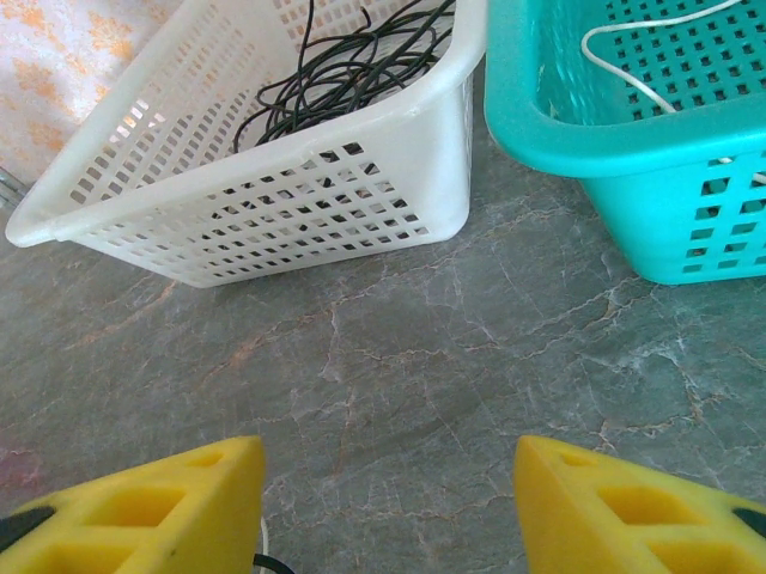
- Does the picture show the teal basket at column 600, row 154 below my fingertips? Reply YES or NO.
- NO
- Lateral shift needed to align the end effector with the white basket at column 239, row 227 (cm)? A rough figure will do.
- 7 cm to the left
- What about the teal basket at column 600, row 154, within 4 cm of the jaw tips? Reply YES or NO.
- NO
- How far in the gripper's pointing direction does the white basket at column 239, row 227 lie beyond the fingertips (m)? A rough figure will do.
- 0.15 m
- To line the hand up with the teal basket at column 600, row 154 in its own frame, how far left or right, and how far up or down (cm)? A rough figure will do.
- 5 cm to the right, then 5 cm up
